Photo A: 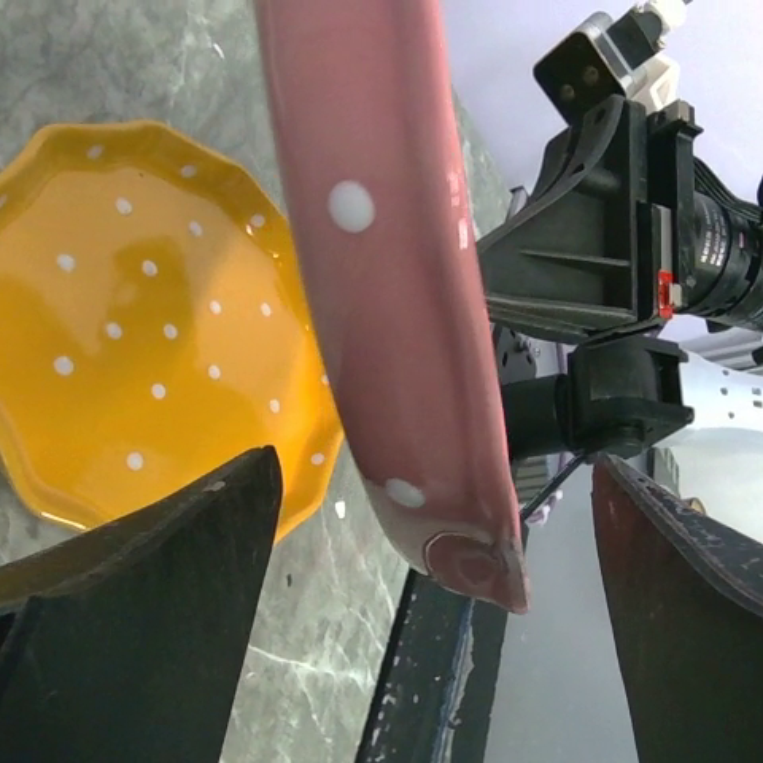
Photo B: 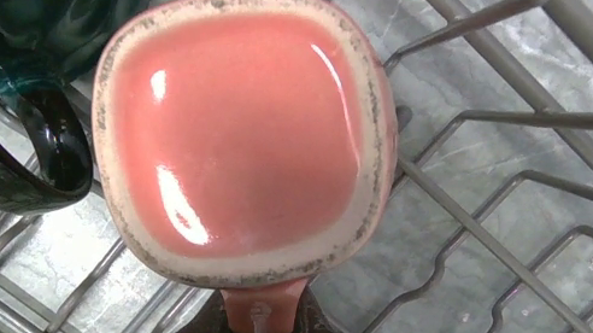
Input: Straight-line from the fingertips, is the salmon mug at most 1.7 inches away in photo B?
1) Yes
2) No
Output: 2)
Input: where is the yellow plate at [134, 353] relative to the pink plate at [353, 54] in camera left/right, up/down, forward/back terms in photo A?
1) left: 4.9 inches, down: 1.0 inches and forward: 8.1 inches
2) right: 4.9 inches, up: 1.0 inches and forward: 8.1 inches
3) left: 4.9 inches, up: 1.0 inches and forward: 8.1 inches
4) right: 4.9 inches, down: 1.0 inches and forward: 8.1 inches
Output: 1)
